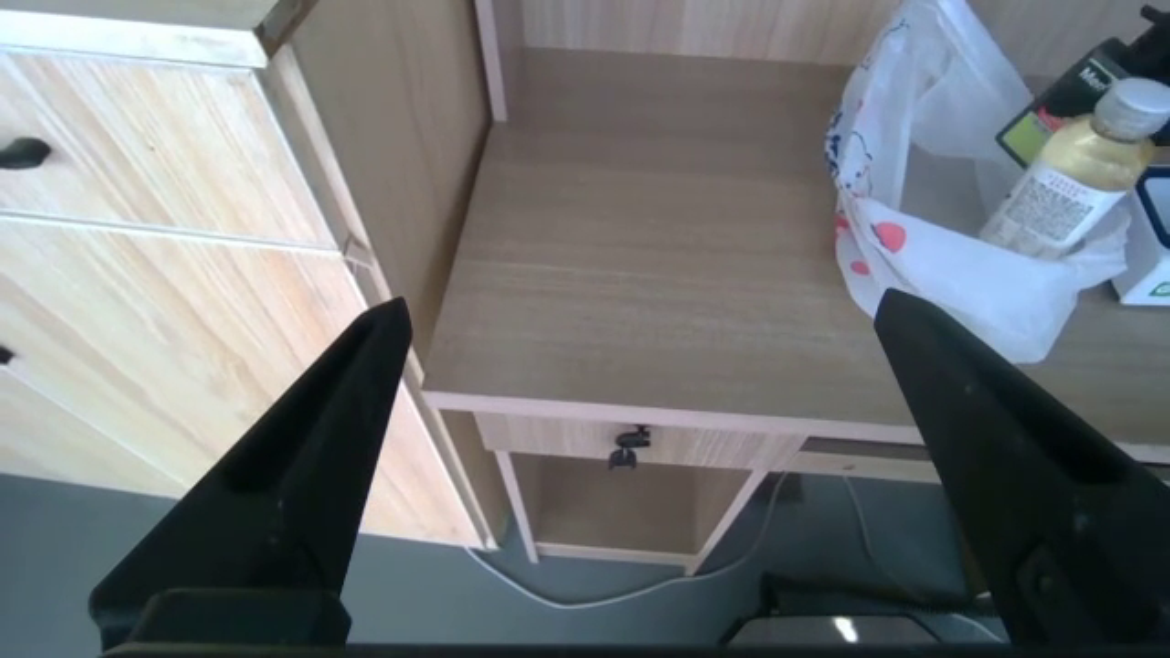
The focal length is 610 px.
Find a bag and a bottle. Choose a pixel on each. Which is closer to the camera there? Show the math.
Bag: pixel (924, 172), depth ≈ 59.3 cm
Bottle: pixel (1094, 156), depth ≈ 41.3 cm
Compare the depths: 41.3 < 59.3
Answer: bottle
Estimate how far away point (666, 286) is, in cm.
51.3
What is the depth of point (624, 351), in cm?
47.7
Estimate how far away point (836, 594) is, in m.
1.038
